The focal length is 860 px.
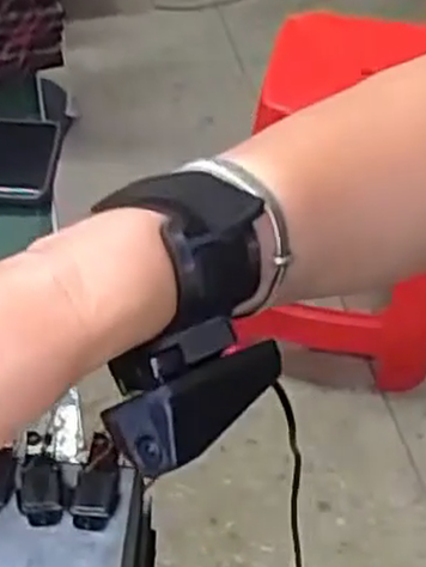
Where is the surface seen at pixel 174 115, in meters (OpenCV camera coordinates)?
(-0.083, -0.340, 1.815)

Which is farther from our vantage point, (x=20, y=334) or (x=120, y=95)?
(x=120, y=95)

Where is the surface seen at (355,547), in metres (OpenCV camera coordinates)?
(0.192, 0.355, 1.132)

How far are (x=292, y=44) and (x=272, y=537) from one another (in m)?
0.663

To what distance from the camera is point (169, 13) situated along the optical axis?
1989 mm

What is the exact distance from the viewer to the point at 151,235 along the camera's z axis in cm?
26.8

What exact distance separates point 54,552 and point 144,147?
152.7 cm

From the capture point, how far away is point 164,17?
198.1cm

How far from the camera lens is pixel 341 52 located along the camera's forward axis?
119.8 centimetres

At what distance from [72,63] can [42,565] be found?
5.494ft

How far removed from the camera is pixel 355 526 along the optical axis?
1.157 m

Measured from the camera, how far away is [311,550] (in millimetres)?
1126

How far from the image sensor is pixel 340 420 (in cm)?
126.7

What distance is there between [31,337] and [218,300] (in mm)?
68

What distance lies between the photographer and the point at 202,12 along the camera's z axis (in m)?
2.030

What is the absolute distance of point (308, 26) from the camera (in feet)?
4.048

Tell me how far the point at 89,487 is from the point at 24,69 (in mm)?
373

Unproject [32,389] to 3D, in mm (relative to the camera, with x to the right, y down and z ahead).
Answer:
(-51, 30, 238)
